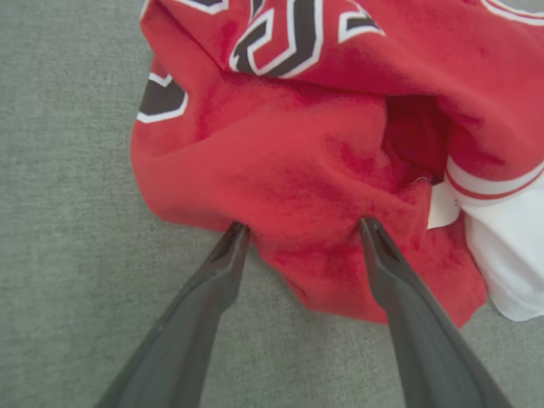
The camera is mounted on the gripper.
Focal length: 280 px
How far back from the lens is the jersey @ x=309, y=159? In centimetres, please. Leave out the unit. 8.4
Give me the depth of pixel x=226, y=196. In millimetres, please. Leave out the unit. 88
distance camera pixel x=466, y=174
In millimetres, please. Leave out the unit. 101
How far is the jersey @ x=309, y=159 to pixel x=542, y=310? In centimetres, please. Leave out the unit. 16.1
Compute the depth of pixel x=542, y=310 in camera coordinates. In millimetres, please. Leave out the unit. 132
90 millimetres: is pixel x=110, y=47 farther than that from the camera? yes
